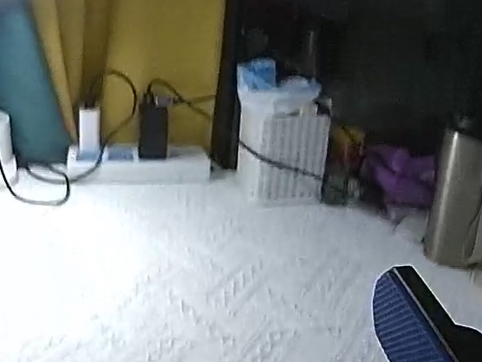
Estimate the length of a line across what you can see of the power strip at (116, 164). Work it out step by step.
True size: about 18.8 cm
Endpoints: (66, 164), (210, 164)
Size in the image = 210 - 66 = 144 px
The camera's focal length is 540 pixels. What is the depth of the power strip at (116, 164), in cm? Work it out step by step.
Distance from the camera = focal length * true size / size in the image = 540 * 18.8 / 144 = 70.5 cm
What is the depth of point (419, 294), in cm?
9.4
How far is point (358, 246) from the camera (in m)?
0.559
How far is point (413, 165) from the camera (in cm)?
60.7
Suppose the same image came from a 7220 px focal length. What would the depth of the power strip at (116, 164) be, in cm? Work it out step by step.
Distance from the camera = focal length * true size / size in the image = 7220 * 18.8 / 144 = 942.6 cm
